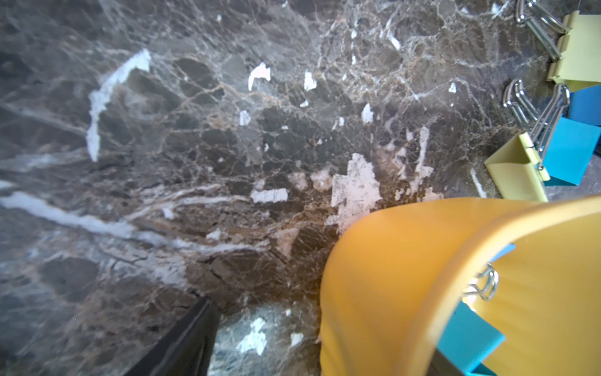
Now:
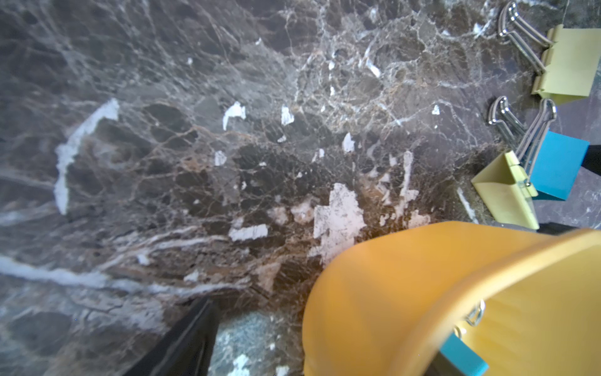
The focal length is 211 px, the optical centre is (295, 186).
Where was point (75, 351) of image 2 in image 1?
[101, 299]
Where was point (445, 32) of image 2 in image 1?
[464, 9]
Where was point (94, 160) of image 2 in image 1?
[125, 109]
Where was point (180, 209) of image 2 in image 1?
[205, 166]
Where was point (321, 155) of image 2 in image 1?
[341, 124]
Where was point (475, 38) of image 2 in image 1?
[493, 18]
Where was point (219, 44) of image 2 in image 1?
[247, 3]
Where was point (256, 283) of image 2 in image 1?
[275, 247]
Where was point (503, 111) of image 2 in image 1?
[518, 94]
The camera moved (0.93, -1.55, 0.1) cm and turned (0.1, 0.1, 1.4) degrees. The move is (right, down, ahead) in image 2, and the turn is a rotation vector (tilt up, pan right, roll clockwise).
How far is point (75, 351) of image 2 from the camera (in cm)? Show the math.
Match in image 1: (101, 299)
Lens distortion: small, but non-square pixels can throw off triangulation
Estimated depth: about 7.7 cm
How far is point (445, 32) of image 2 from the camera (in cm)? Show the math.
Match in image 1: (464, 9)
Lens distortion: small, but non-square pixels can throw off triangulation
Estimated depth: about 12.6 cm
